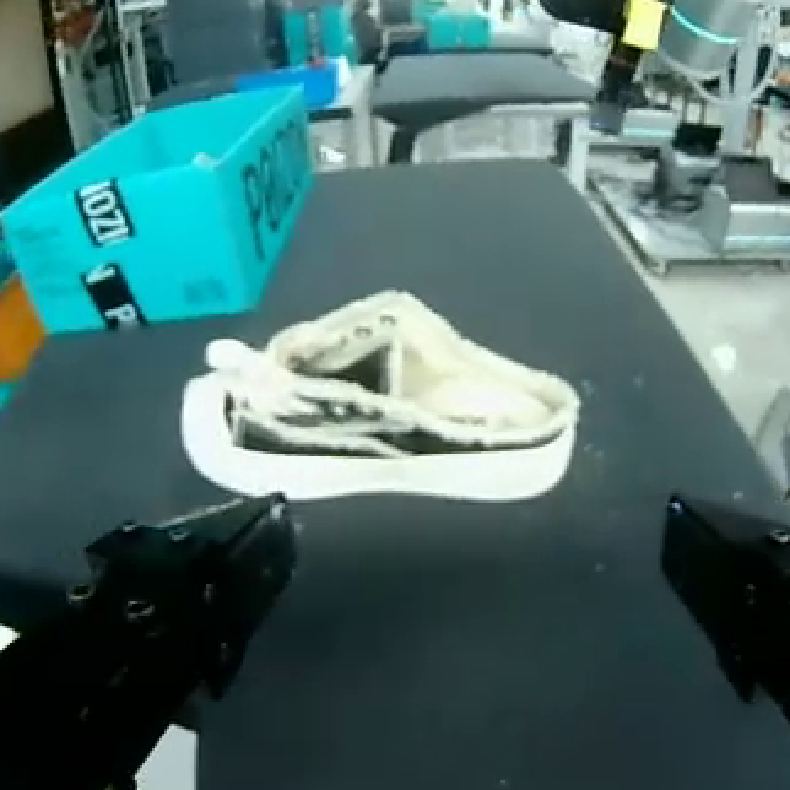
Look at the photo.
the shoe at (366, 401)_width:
0.123 m
